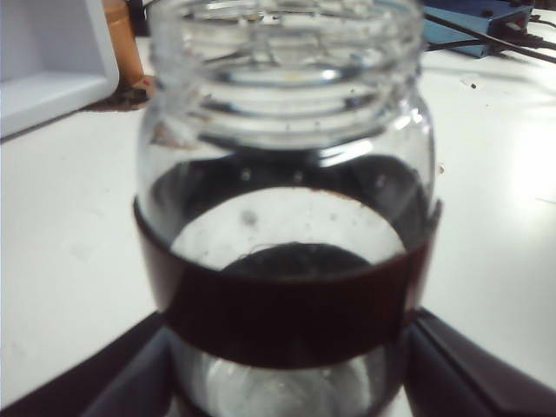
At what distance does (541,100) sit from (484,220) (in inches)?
6.58

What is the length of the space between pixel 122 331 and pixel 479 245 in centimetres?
17.0

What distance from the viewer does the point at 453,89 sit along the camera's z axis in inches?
12.50

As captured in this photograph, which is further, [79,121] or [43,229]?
[79,121]

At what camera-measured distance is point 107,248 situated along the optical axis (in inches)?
7.68

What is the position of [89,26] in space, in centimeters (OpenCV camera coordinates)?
(-14.9, -14.0, 30.2)

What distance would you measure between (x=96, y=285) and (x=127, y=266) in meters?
0.015

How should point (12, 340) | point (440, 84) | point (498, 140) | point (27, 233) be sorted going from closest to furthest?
1. point (12, 340)
2. point (27, 233)
3. point (498, 140)
4. point (440, 84)

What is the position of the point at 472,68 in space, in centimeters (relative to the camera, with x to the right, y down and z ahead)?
(16.4, -12.4, 34.8)

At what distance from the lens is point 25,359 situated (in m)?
0.154

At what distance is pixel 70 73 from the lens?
318 mm

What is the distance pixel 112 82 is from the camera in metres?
0.328

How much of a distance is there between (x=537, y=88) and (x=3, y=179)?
0.397 m

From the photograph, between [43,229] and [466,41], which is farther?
[466,41]

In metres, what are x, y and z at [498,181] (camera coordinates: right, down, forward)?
(0.126, -0.017, 0.236)

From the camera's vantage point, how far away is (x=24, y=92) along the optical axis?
29.4 centimetres

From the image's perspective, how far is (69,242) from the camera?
0.199 meters

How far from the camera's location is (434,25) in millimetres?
409

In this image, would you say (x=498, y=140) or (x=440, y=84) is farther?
(x=440, y=84)

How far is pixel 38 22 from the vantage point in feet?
0.980

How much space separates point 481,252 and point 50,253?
0.211m

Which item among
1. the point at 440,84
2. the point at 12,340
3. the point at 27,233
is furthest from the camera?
the point at 440,84

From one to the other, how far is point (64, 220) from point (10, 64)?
0.589 ft
